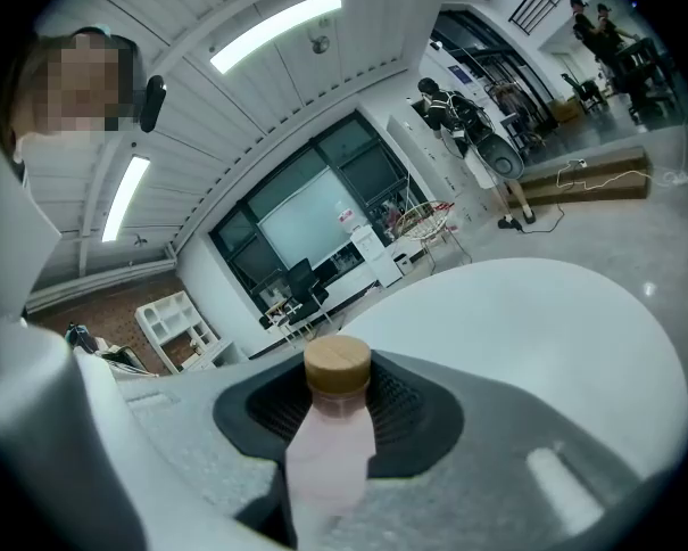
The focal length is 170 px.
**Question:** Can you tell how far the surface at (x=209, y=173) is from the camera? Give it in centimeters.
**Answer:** I'd say 191.8 centimeters.

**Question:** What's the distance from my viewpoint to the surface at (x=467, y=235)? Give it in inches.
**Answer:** Somewhere near 72.5 inches.

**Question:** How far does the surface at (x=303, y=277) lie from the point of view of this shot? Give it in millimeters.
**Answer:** 2242 millimeters, roughly.

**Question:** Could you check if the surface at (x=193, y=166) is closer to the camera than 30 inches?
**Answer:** No

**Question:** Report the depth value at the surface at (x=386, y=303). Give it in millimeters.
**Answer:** Somewhere near 402 millimeters.

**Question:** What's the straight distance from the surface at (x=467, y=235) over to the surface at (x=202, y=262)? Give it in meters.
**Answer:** 4.275 meters

